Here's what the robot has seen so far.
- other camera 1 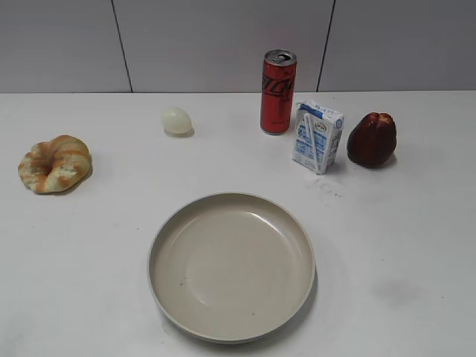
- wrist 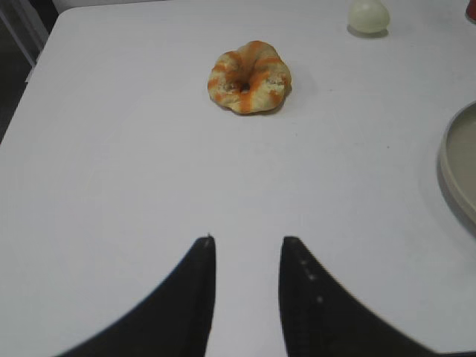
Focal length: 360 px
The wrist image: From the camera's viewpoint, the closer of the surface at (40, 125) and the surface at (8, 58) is the surface at (40, 125).
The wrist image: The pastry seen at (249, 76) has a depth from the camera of 0.45 m.
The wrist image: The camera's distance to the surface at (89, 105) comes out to 0.45 m.
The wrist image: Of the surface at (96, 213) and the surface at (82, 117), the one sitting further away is the surface at (82, 117).
